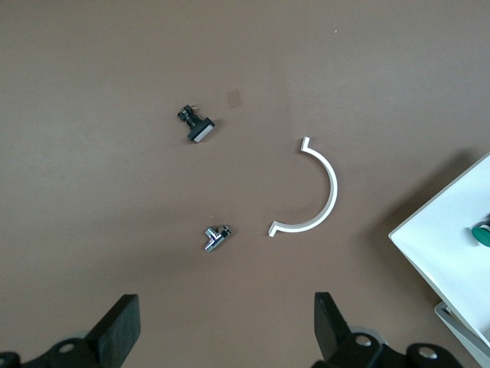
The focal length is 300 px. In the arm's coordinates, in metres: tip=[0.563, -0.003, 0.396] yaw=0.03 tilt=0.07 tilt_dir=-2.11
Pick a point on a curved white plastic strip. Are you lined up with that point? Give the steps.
Curved white plastic strip: at (278, 226)
Spot straight below the gripper: (249, 189)
Error right in the image ≈ 0.053 m
Error up in the image ≈ -0.069 m
Image right, in the arm's axes = (cos(yaw), sin(yaw)) = (cos(0.03), sin(0.03)) = (1.000, 0.030)
Image up, in the arm's axes = (-sin(yaw), cos(yaw)) = (-0.030, 1.000)
Move = error right · image right + error up · image up = 0.053 · (1.000, 0.030) + (-0.069) · (-0.030, 1.000) = (0.055, -0.067) m
New position = tip + move = (0.563, -0.003) + (0.055, -0.067) = (0.618, -0.070) m
Distance to move = √(0.055² + (-0.067)²) = 0.087 m
Lined up (within 0.02 m)? 0.087 ≥ 0.02, so no
